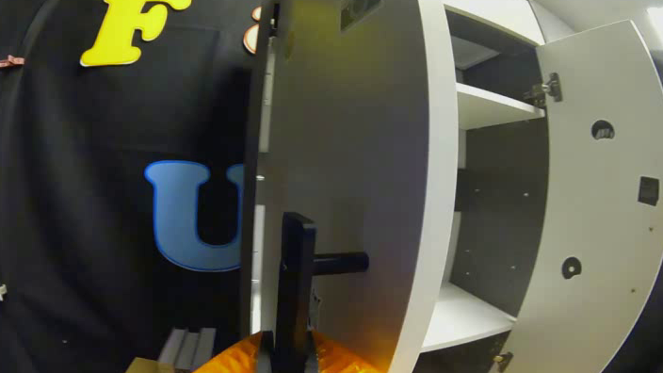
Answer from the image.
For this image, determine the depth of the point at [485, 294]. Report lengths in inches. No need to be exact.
About 24 inches.

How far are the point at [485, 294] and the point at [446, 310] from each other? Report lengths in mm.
About 122 millimeters.

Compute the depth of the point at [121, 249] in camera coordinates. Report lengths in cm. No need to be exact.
About 60 centimeters.

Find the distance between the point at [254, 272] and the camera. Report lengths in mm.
About 322 millimeters.

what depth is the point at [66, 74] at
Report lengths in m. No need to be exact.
About 0.52 meters.

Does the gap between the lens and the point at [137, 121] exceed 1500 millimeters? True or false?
False.

